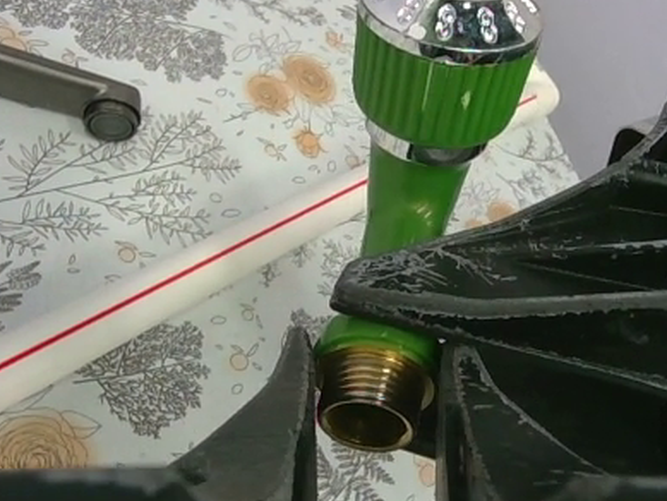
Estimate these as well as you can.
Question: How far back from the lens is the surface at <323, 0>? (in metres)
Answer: 0.498 metres

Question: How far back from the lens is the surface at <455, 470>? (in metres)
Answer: 0.093 metres

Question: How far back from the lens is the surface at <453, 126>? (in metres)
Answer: 0.131 metres

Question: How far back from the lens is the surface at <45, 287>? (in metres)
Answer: 0.294 metres

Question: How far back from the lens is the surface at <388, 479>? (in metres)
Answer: 0.342 metres

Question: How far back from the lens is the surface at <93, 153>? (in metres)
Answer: 0.336 metres

